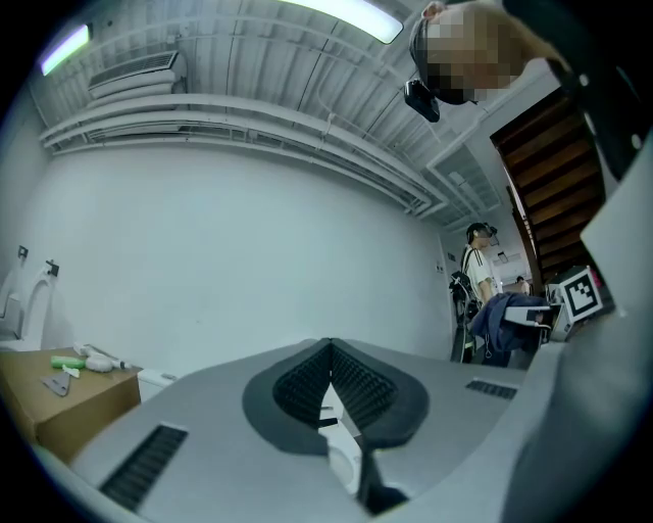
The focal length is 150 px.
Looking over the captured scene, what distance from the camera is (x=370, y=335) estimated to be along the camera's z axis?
3.793ft

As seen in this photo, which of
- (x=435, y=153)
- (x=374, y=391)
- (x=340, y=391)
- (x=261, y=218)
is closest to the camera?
(x=374, y=391)

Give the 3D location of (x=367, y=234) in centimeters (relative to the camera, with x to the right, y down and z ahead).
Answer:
(41.6, -26.7, 145.4)

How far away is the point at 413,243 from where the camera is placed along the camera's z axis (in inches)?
68.66

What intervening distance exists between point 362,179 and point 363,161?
18.9 centimetres

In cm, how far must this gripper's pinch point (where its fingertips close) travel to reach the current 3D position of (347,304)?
109.4

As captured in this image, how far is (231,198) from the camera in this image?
40.05 inches

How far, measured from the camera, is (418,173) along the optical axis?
1466mm

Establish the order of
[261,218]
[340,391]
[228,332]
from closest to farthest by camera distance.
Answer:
[340,391]
[228,332]
[261,218]

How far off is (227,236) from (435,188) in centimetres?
206.9

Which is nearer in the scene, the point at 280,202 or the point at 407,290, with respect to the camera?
the point at 280,202

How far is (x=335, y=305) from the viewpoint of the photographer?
111.0 cm

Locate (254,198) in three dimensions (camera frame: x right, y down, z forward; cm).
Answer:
(-55.2, -49.5, 109.4)

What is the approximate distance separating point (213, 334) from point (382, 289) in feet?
4.367

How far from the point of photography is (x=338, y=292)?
115.3 centimetres

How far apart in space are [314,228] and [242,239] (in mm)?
560

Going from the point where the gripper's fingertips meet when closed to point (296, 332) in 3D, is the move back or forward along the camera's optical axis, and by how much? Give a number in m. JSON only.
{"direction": "forward", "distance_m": 0.840}

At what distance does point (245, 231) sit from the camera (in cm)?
100.3

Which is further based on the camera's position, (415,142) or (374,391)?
(415,142)

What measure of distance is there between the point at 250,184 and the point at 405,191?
177.0 cm

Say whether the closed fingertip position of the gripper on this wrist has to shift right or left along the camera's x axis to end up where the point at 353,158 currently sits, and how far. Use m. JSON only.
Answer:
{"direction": "right", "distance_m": 0.251}

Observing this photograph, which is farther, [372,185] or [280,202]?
[372,185]

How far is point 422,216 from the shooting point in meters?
1.879

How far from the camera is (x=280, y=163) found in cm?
128.3

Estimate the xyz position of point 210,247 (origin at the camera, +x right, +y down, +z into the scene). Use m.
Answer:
(-0.755, -0.093, 0.878)

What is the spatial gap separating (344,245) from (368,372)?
4.112 feet

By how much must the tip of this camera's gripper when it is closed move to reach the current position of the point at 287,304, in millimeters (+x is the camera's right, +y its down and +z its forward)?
(-259, 233, 872)
